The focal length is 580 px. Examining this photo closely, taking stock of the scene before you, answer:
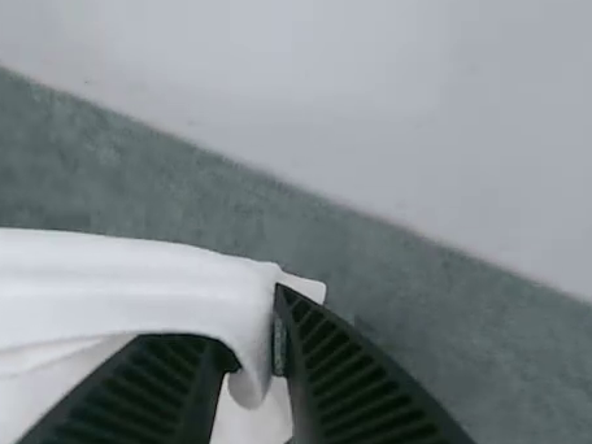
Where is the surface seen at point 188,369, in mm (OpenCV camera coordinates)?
(-18, 25, 101)

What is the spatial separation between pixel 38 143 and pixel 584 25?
0.325 metres

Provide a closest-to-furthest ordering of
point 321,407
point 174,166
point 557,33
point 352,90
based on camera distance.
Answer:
point 321,407
point 557,33
point 352,90
point 174,166

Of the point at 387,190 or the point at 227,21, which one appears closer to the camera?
the point at 227,21

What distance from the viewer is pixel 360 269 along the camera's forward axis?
397 mm

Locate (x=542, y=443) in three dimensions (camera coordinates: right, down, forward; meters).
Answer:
(0.153, 0.137, 0.372)

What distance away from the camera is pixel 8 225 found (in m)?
0.340

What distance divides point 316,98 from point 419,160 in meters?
0.083

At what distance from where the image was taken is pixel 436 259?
1.383 feet

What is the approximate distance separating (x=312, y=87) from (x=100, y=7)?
0.439 feet

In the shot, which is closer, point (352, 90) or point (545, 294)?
point (352, 90)

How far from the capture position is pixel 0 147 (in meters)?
0.363

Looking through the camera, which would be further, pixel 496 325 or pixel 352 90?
pixel 496 325

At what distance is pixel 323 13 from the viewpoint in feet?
1.041

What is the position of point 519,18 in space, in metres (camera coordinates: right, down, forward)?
(0.117, -0.106, 0.299)

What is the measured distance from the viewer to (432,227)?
0.430 m

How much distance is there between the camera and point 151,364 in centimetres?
9.9

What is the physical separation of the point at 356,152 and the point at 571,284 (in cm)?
19.8

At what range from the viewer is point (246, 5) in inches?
12.71

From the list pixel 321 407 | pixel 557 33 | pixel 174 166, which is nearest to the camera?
pixel 321 407

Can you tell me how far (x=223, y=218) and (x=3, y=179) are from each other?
0.133 metres

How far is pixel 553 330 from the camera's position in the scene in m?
0.420

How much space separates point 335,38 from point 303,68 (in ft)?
0.097
